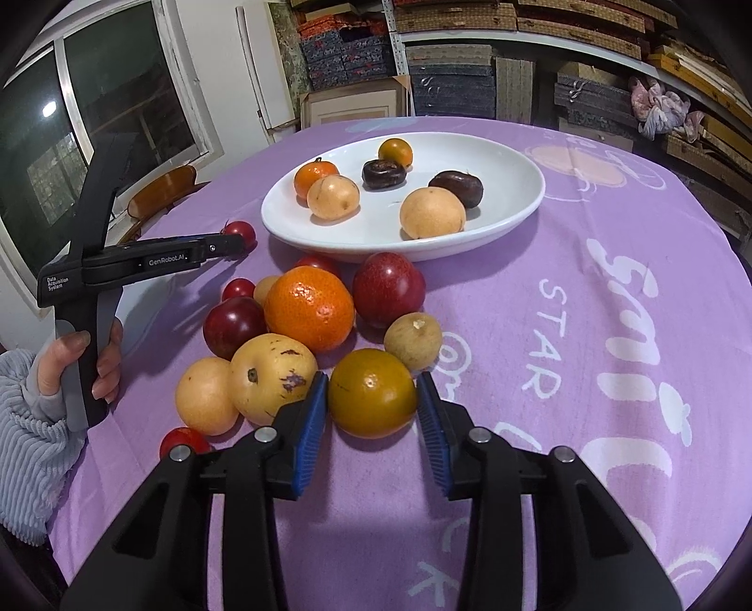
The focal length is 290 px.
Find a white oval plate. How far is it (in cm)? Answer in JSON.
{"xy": [513, 181], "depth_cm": 23.0}
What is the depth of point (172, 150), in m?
1.105
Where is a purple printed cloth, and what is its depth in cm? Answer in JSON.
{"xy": [599, 329], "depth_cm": 13.5}
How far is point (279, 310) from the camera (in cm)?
13.6
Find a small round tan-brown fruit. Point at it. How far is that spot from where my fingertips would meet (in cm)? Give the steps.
Where the fingertips would meet: pixel (373, 389), depth ≈ 12.9 cm
Small round tan-brown fruit: pixel (413, 336), depth ≈ 13.0 cm
Forward = object depth - fingertip depth = 13.0 - 12.9 = 0.1 cm
Right of the fingertips ≈ 1.8 cm
Down from the fingertips ≈ -2.4 cm
Total distance = √(forward² + right² + down²) = √(0.1² + 1.8² + (-2.4)²) = 3.0 cm
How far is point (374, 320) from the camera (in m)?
0.149
